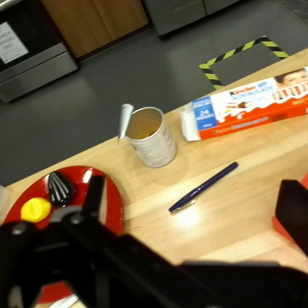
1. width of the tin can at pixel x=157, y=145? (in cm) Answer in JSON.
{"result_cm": 10.1}
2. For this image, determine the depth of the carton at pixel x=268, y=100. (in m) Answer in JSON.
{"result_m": 0.565}
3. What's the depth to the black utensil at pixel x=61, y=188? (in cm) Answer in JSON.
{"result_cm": 62.0}
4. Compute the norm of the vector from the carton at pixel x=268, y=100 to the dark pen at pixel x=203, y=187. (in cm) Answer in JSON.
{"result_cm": 19.8}
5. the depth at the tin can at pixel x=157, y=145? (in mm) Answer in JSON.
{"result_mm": 549}
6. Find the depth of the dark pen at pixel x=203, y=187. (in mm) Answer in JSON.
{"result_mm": 539}
